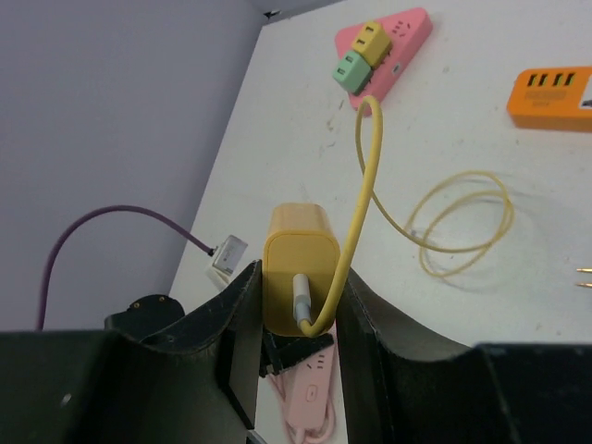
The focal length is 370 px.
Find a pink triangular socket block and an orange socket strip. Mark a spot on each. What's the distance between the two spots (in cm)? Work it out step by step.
Pink triangular socket block: pixel (408, 28), depth ≈ 47.2 cm
Orange socket strip: pixel (551, 97), depth ≈ 33.5 cm
Gap across the image ≈ 16.9 cm
Depth gap = 47.2 - 33.5 = 13.7 cm
Distance = sqrt(gap across the image^2 + depth gap^2) = sqrt(16.9^2 + 13.7^2) = 21.8 cm
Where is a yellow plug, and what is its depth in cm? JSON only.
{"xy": [301, 244], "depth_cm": 12.6}
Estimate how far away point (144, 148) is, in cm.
70.5
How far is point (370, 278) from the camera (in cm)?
45.0
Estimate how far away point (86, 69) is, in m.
0.61
